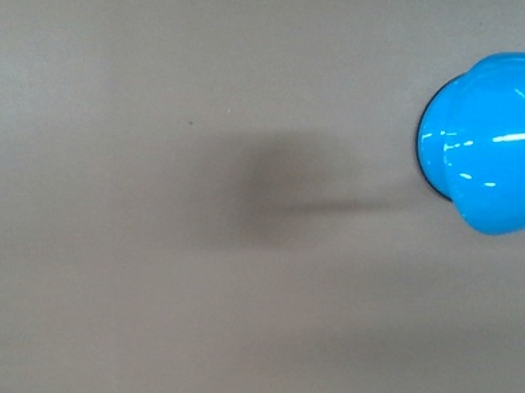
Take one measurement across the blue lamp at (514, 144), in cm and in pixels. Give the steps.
Actual size ≈ 11.3 cm
Edges: (514, 54), (514, 230)
Size in pixels = 230 - 54 = 176 px
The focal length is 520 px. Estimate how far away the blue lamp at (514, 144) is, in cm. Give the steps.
Distance from the camera = focal length × actual size / size in pixels = 520 × 11.3 / 176 = 33.4 cm
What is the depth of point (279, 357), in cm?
60.0
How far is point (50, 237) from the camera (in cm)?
56.9
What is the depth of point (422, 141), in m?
0.542
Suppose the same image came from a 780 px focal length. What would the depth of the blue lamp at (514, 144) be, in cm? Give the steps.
Distance from the camera = focal length × actual size / size in pixels = 780 × 11.3 / 176 = 50.1 cm
